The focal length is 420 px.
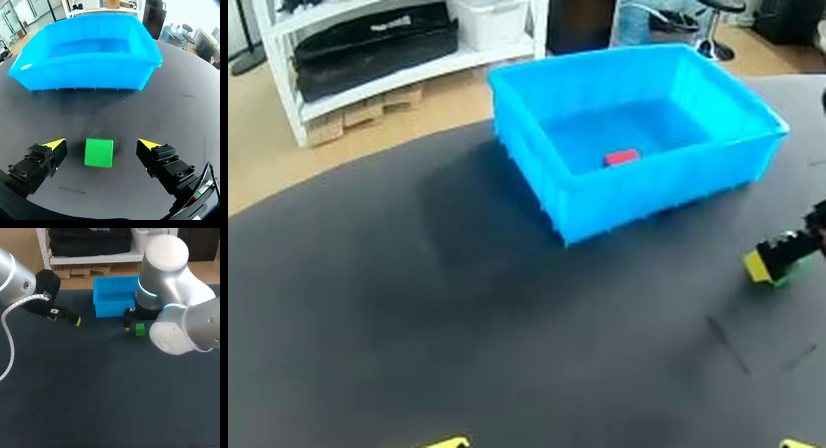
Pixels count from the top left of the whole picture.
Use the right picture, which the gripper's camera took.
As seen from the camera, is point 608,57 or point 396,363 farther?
point 608,57

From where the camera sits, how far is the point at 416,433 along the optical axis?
0.23 metres

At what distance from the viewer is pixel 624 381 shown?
251 mm

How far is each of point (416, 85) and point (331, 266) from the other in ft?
5.31

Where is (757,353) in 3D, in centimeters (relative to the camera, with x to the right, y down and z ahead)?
(16.0, 8.8, 25.5)

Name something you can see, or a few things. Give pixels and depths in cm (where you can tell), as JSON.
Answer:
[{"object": "red cube", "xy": [620, 158]}, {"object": "blue plastic box", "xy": [562, 182], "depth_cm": 27.5}]

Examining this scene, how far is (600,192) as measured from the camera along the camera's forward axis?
11.37 inches

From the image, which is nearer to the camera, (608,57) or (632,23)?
(608,57)

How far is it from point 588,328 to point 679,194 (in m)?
0.14

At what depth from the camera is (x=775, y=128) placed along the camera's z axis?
331 millimetres

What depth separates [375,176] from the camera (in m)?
0.39

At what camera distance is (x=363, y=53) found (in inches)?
61.61

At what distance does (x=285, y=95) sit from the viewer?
1.47m

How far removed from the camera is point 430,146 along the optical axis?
0.42 meters

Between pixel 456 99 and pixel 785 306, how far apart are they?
1.68 m

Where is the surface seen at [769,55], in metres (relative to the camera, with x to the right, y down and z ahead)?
(1.445, -1.148, 2.225)

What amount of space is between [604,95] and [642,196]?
160 millimetres
